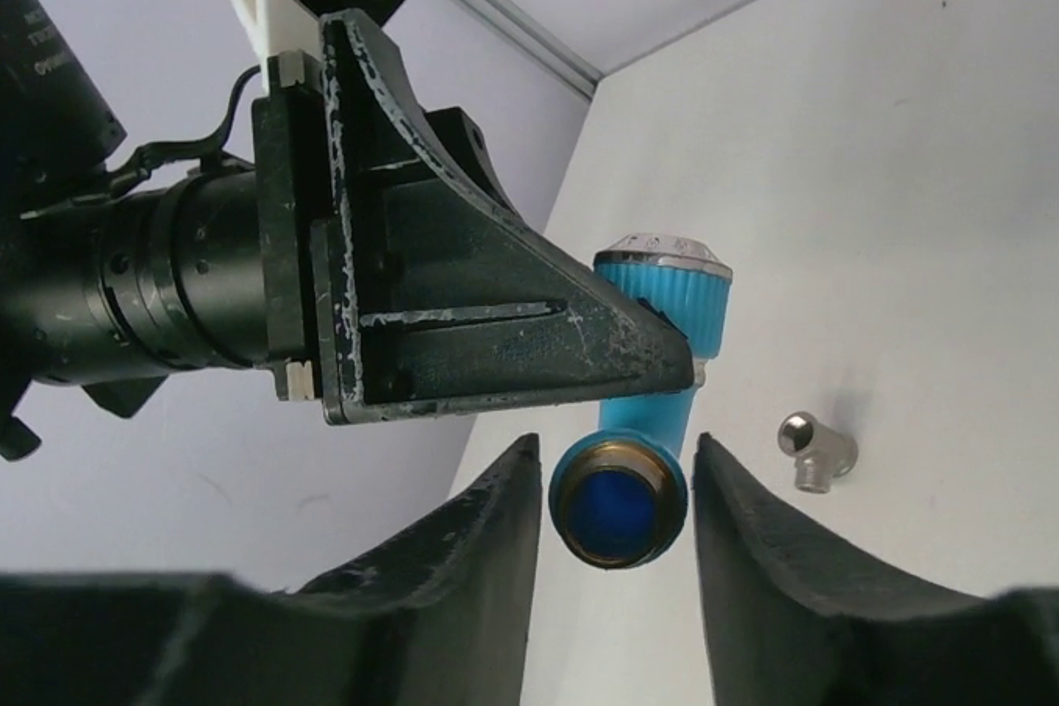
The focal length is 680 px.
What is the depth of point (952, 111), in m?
0.424
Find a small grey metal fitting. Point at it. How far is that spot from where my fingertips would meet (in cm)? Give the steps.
Where the fingertips would meet: at (618, 450), depth ≈ 14.9 cm
Small grey metal fitting: at (825, 450), depth ≈ 36.9 cm
Forward = object depth - fingertip depth = 36.9 - 14.9 = 22.0 cm
Right of the fingertips ≈ 11.1 cm
Down from the fingertips ≈ 2.5 cm
Distance = sqrt(forward^2 + right^2 + down^2) = sqrt(22.0^2 + 11.1^2 + 2.5^2) = 24.8 cm
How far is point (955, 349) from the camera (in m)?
0.364
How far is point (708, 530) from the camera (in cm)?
10.5
